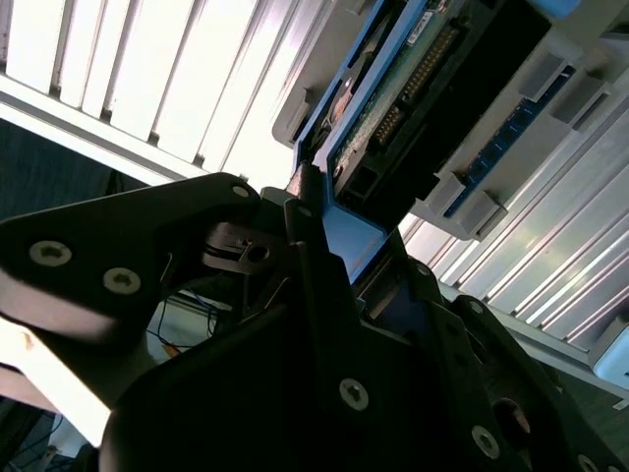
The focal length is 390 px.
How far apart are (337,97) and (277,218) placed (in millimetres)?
121

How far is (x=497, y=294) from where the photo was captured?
1.310ft

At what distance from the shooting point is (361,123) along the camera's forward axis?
146mm

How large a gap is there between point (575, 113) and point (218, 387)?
316mm

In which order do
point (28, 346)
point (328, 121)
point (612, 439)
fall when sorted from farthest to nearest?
point (612, 439), point (328, 121), point (28, 346)

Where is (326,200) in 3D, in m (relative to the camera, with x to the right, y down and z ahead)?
(0.005, -0.011, 0.135)

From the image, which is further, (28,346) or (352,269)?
(352,269)

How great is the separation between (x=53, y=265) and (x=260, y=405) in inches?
1.72

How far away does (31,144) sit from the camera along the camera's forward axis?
1.155m

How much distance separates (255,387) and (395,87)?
0.099m

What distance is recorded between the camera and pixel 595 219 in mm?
353

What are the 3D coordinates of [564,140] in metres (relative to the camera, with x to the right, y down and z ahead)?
(0.205, -0.076, 0.314)

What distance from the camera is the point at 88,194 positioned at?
4.042 feet

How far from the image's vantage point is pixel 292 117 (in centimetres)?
29.9

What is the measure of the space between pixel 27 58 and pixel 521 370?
369 mm

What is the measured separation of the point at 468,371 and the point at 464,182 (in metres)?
0.252

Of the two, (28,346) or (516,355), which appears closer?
(28,346)

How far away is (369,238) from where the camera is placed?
135 mm

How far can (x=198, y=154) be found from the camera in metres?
0.329

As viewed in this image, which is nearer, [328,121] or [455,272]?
[328,121]

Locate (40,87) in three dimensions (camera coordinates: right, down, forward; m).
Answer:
(-0.212, -0.114, 0.300)

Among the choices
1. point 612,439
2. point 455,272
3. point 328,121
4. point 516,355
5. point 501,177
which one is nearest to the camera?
point 516,355

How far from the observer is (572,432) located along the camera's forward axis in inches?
3.42
